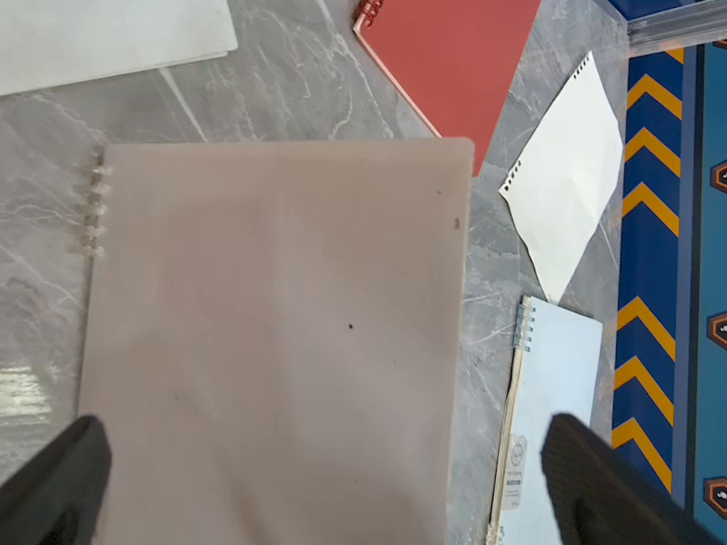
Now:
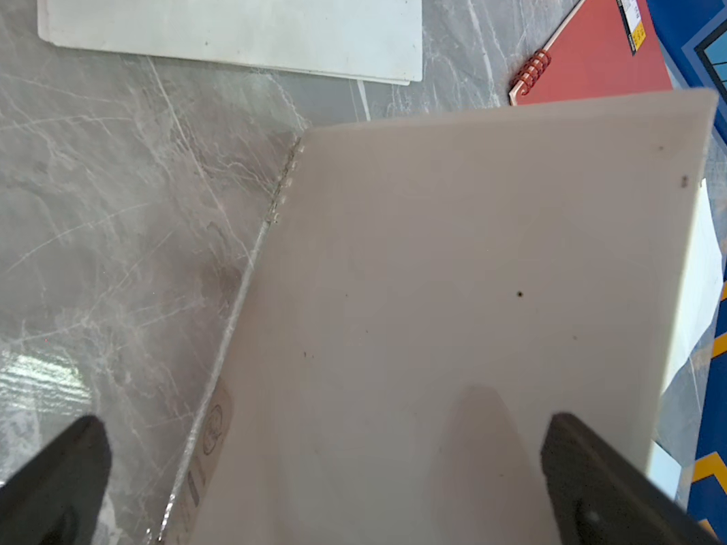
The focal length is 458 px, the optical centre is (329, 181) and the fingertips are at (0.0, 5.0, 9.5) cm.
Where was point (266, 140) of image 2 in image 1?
[57, 169]
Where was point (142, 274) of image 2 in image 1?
out of view
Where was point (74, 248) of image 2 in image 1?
out of view
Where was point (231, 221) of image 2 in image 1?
[37, 268]
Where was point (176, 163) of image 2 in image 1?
out of view
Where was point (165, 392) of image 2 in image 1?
[9, 464]
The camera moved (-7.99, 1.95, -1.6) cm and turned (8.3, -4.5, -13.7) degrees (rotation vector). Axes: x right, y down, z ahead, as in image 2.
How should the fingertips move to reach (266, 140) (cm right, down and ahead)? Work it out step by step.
Same point in image 1: (57, 169)
Lens distortion: small
Corrected for the turn = (57, 169) rotated by (-8.3, 4.5, 13.7) degrees = (106, 177)
Shift in x = 106 - 266 = -160 px
Pixels from centre = 106 - 329 = -223 px
Depth = (focal length × move right - pixels from centre × move ahead) / shift = (458 × (-7.99) - (-223) × (-1.6)) / (-160) = (-3659.42 - 356.8) / (-160) = -4016.22 / (-160) = 25.1 cm
Right of the camera ≈ -3.5 cm
Down from the camera ≈ -2.1 cm
Offset = (right, down, depth) - fingertips = (-3.5, -2.1, 25.1) - (0.0, 5.0, 9.5) = (-3.5, -7.1, 15.6) cm
Is that point where the fingertips would close? no
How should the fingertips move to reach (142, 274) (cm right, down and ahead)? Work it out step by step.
Same point in image 1: out of view, so can't triangulate
Estimated depth ≈ 21.4 cm
Right of the camera ≈ -8.7 cm
Down from the camera ≈ 4.0 cm
Offset = (right, down, depth) - fingertips = (-8.7, 4.0, 21.4) - (0.0, 5.0, 9.5) = (-8.7, -1.0, 11.9) cm
Is that point where the fingertips would close? no
